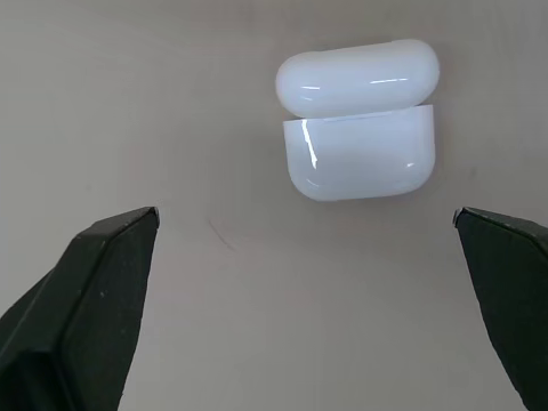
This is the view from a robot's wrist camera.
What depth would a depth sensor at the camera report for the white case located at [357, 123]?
144mm

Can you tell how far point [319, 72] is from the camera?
136mm

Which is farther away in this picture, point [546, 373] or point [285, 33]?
point [285, 33]

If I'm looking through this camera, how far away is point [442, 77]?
150mm

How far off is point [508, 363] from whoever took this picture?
83mm

